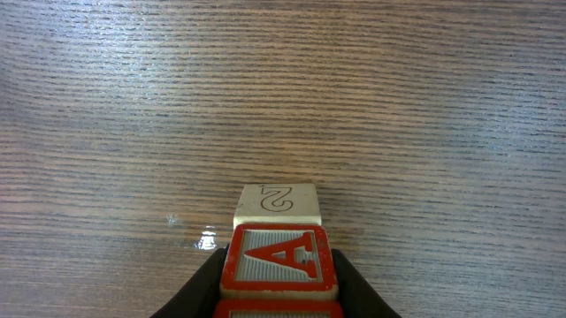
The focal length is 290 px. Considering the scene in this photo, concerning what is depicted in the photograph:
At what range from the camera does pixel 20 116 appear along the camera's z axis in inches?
4.71

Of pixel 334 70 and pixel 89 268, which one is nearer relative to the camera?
pixel 334 70

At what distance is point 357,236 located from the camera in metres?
0.132

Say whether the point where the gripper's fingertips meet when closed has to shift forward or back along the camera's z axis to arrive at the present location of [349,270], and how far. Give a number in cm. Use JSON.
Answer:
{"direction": "back", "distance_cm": 1.9}

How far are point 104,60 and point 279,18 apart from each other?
70 millimetres

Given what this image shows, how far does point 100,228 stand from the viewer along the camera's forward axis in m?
0.135

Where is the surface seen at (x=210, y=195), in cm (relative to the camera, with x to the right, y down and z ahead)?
(-3.1, 1.7, 12.8)

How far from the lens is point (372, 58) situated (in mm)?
108

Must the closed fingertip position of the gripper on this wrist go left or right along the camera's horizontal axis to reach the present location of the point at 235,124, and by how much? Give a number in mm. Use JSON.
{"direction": "left", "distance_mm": 18}

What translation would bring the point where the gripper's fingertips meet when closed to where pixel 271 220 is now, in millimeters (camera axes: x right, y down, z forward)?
(-3, -13, 4)

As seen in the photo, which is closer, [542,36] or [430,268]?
[542,36]

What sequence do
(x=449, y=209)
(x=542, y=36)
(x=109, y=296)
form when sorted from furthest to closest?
(x=109, y=296)
(x=449, y=209)
(x=542, y=36)

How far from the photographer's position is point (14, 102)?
0.387 ft

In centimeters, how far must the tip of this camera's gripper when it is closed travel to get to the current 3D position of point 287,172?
4.1

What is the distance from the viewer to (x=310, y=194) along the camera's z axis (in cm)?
11.5

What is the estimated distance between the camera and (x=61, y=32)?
0.109 meters

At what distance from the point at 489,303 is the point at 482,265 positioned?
0.024 meters

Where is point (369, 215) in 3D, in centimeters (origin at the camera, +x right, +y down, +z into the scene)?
(4.0, 2.6, 12.9)

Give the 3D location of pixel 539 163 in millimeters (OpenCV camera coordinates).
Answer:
(109, 2, 119)

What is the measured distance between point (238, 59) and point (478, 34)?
9.0 centimetres

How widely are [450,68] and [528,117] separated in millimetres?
39

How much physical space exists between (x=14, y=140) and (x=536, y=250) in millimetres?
239

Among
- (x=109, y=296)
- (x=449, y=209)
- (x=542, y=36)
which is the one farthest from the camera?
(x=109, y=296)

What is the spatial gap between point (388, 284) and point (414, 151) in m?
0.068

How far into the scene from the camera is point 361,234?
132mm

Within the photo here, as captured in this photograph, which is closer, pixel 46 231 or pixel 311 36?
pixel 311 36

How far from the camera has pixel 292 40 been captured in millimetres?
107
